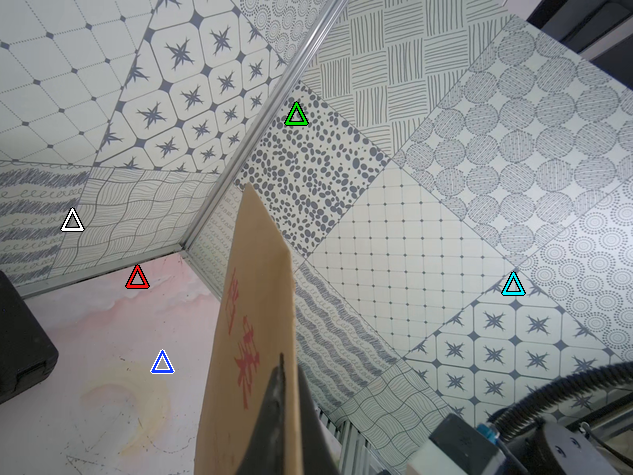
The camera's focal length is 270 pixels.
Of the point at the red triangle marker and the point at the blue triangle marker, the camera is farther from the point at the red triangle marker.
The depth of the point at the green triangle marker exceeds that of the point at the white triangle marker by 27.2 cm.
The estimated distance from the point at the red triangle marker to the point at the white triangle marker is 22.5 cm.
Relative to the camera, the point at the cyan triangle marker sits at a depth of 65.1 cm.
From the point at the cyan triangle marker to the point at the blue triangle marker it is 78.9 cm.
